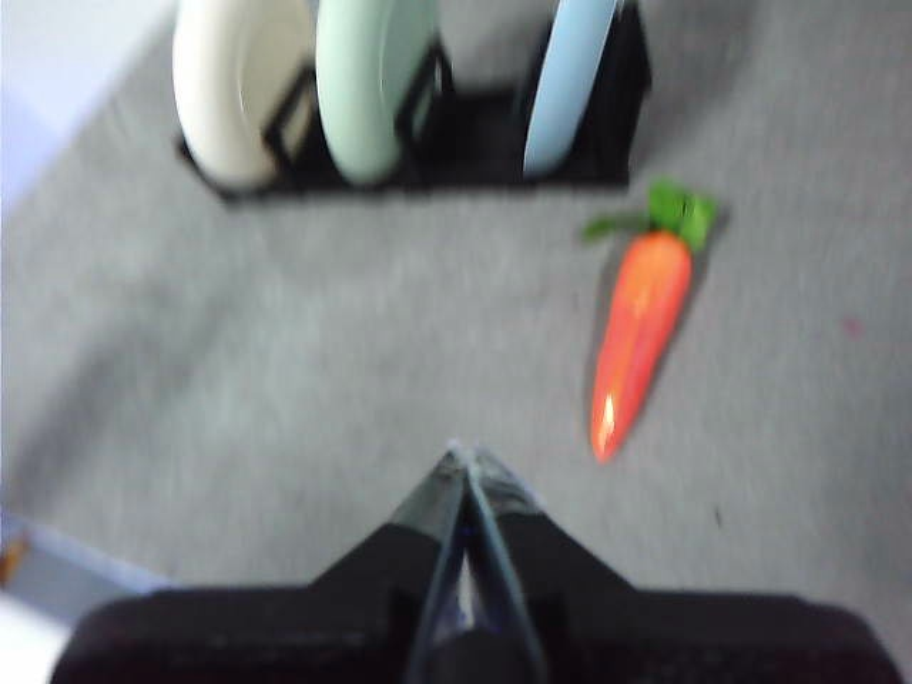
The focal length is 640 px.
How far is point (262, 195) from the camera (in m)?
0.609
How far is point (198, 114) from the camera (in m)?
0.474
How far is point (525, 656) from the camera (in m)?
0.077
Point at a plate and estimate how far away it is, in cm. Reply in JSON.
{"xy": [580, 27], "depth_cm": 34.9}
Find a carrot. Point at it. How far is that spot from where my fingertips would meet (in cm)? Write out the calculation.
Where the fingertips would meet: at (466, 463), depth ≈ 13.4 cm
Carrot: at (653, 277), depth ≈ 37.5 cm
Ahead = object depth - fingertip depth = 37.5 - 13.4 = 24.1 cm
Right of the fingertips ≈ 10.8 cm
Down from the fingertips ≈ -6.2 cm
Distance = √(ahead² + right² + down²) = √(24.1² + 10.8² + (-6.2)²) = 27.1 cm
